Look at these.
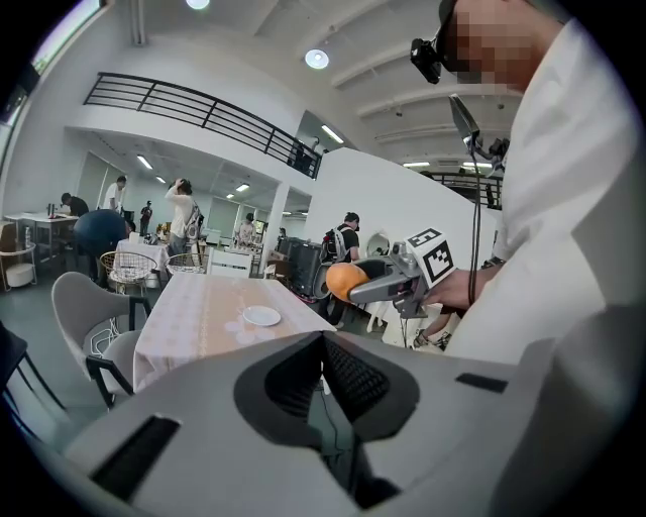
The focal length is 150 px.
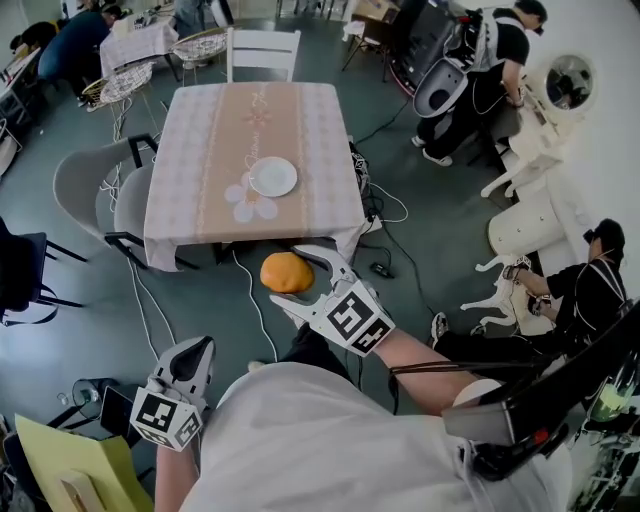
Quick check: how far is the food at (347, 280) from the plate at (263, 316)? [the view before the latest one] 1.6 feet
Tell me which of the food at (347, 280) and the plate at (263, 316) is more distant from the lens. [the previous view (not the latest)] The plate
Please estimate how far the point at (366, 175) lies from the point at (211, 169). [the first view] 13.1 feet
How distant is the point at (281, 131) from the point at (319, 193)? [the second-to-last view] 6.1 feet
